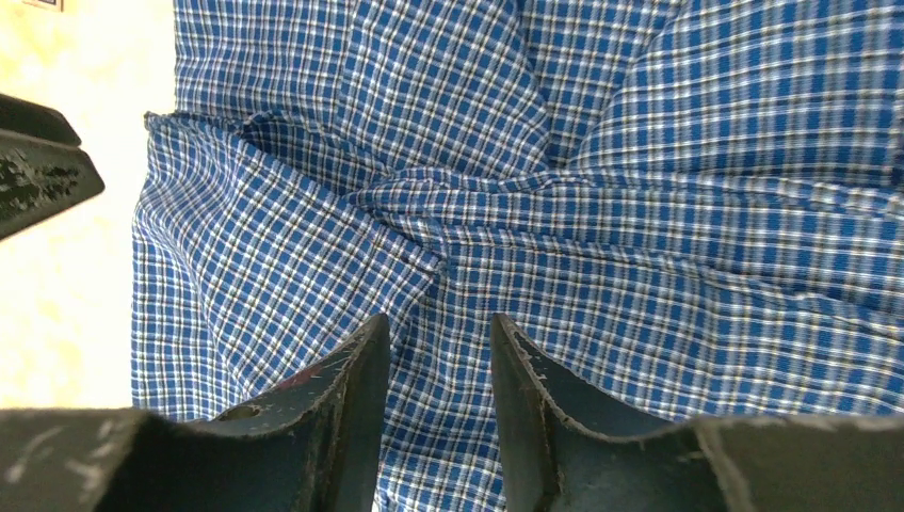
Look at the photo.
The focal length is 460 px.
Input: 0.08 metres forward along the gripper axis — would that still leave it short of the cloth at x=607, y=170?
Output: No
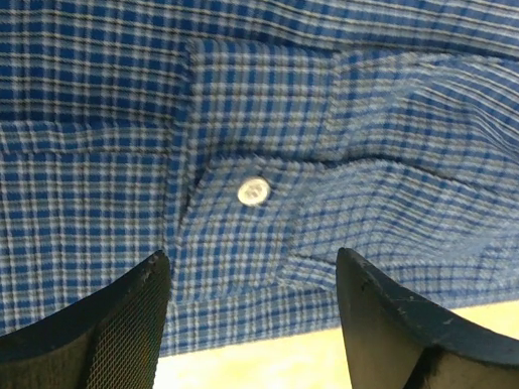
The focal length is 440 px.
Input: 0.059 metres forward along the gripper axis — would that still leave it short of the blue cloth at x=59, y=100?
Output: No
